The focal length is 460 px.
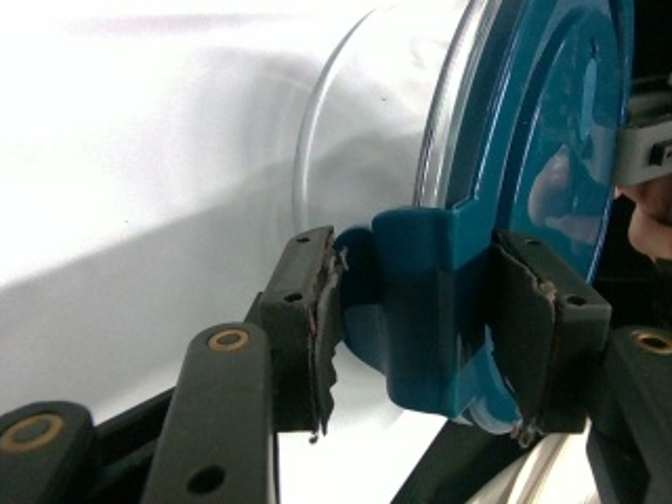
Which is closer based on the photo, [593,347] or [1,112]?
[593,347]

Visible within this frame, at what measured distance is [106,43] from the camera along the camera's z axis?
0.478 feet

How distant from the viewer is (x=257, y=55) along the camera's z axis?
0.607 feet

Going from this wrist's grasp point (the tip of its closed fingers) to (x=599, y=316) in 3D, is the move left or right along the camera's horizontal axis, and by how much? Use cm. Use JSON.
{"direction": "right", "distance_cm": 2.2}

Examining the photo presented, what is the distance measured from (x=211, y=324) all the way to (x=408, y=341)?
0.231 feet

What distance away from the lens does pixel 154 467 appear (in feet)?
0.162

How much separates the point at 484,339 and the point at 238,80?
13.2 cm

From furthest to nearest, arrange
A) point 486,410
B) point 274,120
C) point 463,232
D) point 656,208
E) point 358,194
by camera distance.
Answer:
point 656,208
point 358,194
point 274,120
point 486,410
point 463,232

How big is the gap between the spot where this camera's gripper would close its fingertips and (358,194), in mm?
98

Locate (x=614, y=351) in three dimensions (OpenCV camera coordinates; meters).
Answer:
(0.041, 0.015, 0.063)

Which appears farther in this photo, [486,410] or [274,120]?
[274,120]

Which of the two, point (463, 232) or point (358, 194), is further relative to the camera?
point (358, 194)

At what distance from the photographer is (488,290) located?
0.101 m

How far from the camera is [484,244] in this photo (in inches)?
3.81

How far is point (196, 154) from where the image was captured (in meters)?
0.156

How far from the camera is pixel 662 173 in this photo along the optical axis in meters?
0.185

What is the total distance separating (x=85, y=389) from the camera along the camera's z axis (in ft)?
0.390

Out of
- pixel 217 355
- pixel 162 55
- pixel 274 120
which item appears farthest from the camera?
pixel 274 120

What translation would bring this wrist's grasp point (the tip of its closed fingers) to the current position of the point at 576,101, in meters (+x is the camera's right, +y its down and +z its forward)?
(0.058, -0.054, 0.027)

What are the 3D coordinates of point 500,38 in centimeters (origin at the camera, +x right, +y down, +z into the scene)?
(3.5, -4.5, 9.2)

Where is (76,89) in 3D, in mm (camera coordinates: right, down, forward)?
(-75, -47, 136)

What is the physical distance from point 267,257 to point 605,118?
0.138 meters

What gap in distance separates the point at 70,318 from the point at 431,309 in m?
0.092

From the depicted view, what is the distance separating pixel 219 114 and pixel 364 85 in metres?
0.088

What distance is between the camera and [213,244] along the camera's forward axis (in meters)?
0.152

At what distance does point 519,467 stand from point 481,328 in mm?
188

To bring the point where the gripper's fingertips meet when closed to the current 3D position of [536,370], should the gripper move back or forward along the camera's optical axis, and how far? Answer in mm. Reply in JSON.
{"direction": "back", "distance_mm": 35}
